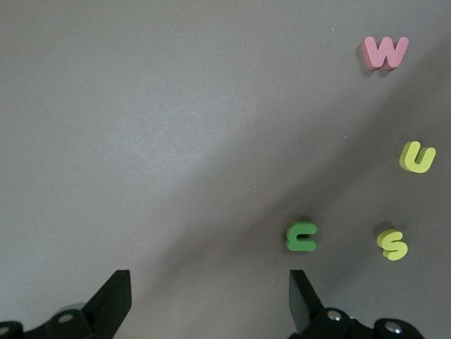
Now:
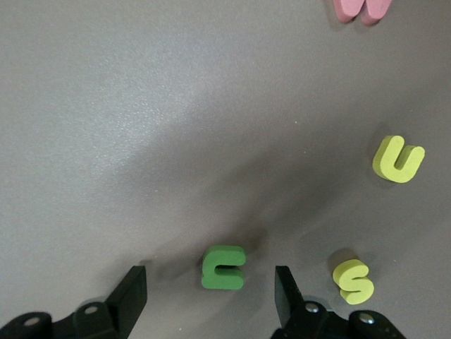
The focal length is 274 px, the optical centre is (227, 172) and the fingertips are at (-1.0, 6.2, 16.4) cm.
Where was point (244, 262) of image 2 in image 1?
[316, 231]
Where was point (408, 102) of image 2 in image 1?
[421, 118]
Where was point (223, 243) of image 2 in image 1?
[300, 219]
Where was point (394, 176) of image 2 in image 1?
[415, 169]
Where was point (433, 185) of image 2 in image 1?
[445, 173]
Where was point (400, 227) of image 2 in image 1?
[423, 204]
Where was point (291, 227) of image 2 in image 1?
[345, 208]
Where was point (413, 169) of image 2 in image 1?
[428, 163]
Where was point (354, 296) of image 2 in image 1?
[393, 254]
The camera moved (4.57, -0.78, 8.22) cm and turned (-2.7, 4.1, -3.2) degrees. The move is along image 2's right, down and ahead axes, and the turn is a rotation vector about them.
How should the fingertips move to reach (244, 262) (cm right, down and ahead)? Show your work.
In image 1: (316, 231)
Lens distortion: small
Corrected for the turn = (316, 231) rotated by (2.7, -4.1, 3.2) degrees = (291, 221)
Shift in x = 291 − 244 = 47 px
Pixels from centre = 291 − 227 = 64 px
Depth = (focal length × move right − pixels from centre × move ahead) / shift = (274 × 4.57 − 64 × 8.22) / 47 = (1252.18 − 526.08) / 47 = 726.1 / 47 = 15.4 cm
Right of the camera = (x − centre x) × depth / focal length = (244 − 227) × 15.4 / 274 = 1.0 cm
Down from the camera = (y − centre y) × depth / focal length = (262 − 172) × 15.4 / 274 = 5.1 cm
Offset = (right, down, depth) − fingertips = (1.0, 5.1, 15.4) − (-1.0, 6.2, 16.4) = (2.0, -1.1, -1.0) cm
Would closing now pinch that exact spot? maybe
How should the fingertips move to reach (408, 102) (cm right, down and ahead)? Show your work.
In image 1: (421, 118)
Lens distortion: small
Corrected for the turn = (421, 118) rotated by (2.7, -4.1, 3.2) degrees = (397, 117)
Shift in y = 117 − 102 = 15 px
Pixels from centre = 117 − 172 = -55 px
Depth = (focal length × move down − pixels from centre × move ahead) / shift = (274 × (-0.78) − (-55) × 8.22) / 15 = (-213.72 − (-452.1)) / 15 = 238.38 / 15 = 15.9 cm
Right of the camera = (x − centre x) × depth / focal length = (408 − 227) × 15.9 / 274 = 10.5 cm
Down from the camera = (y − centre y) × depth / focal length = (102 − 172) × 15.9 / 274 = -4.1 cm
Offset = (right, down, depth) − fingertips = (10.5, -4.1, 15.9) − (-1.0, 6.2, 16.4) = (11.5, -10.3, -0.5) cm
Would closing now pinch that exact spot? no
